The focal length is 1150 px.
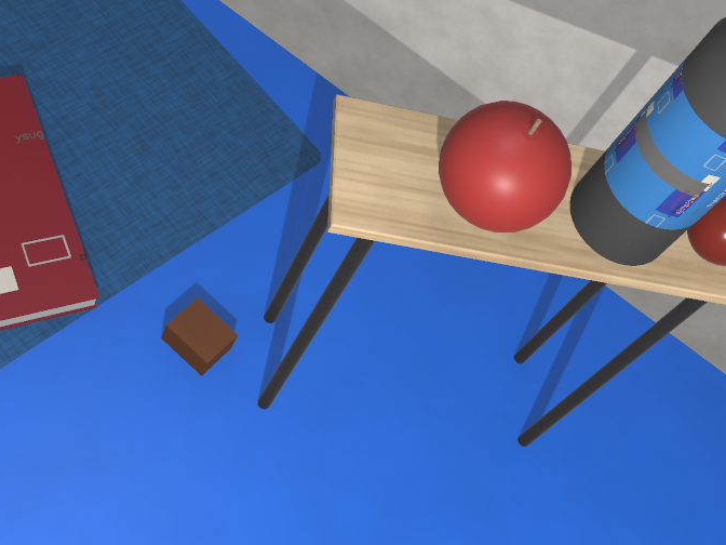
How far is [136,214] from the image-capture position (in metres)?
0.84

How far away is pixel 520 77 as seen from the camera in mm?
1259

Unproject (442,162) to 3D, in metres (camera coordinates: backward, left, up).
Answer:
(-0.584, -0.040, 0.056)

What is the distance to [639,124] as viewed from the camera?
57.3 cm

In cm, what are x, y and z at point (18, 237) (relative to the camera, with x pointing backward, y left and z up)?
(-78.9, 23.8, 2.4)

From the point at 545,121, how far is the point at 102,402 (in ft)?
1.20

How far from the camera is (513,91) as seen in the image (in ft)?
4.19

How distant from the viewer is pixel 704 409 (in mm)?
919

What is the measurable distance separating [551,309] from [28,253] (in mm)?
405

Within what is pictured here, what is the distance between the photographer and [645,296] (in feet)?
4.55

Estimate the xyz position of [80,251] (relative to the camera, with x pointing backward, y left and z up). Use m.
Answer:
(-0.798, 0.197, 0.015)

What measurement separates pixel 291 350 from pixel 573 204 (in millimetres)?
205

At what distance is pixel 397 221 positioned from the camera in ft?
1.95

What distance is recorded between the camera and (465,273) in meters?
0.91

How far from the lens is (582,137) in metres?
1.27
